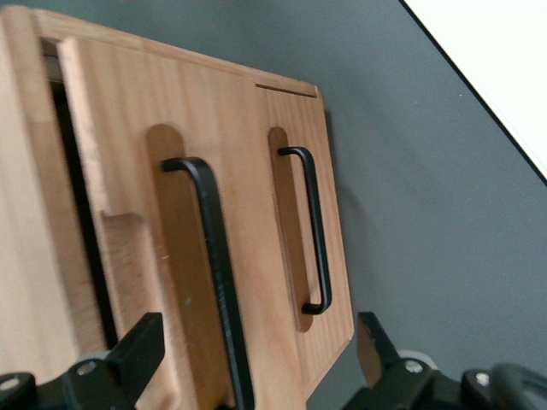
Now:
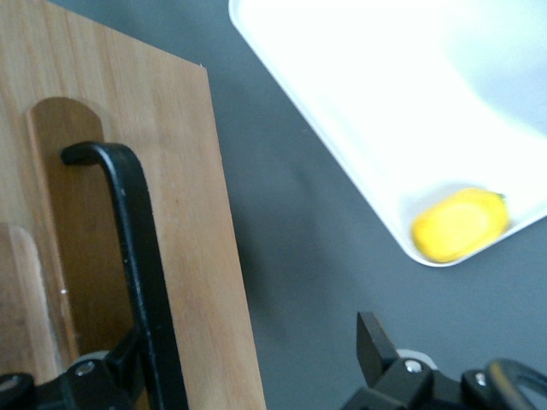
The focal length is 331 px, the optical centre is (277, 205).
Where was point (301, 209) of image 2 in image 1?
[451, 179]
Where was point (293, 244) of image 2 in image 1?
[437, 216]
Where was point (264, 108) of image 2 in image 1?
[414, 67]
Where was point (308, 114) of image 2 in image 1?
[471, 74]
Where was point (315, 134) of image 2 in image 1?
[479, 96]
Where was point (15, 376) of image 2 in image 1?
on the gripper
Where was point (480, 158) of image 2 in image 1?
out of view
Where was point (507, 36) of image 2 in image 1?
out of view
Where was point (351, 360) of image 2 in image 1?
[497, 339]
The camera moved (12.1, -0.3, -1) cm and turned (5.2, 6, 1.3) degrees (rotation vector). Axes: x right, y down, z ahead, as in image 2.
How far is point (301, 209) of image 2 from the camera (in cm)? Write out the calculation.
Match in image 1: (451, 179)
Lens distortion: small
Without the rotation = (451, 179) rotated by (-5.2, -6, -1.3) degrees = (408, 206)
Shift in x = 408 - 301 = 107 px
Pixels from centre = 408 - 277 = 131 px
Depth = (focal length * move right - pixels from centre * move ahead) / shift = (331 * 12.1 - 131 * (-1)) / 107 = (4005.1 - (-131)) / 107 = 4136.1 / 107 = 38.7 cm
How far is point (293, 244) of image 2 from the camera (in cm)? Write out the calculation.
Match in image 1: (437, 216)
Lens distortion: small
Without the rotation = (437, 216) rotated by (-5.2, -6, -1.3) degrees = (398, 242)
Shift in x = 398 - 293 = 105 px
Pixels from centre = 398 - 277 = 121 px
Depth = (focal length * move right - pixels from centre * move ahead) / shift = (331 * 12.1 - 121 * (-1)) / 105 = (4005.1 - (-121)) / 105 = 4126.1 / 105 = 39.3 cm
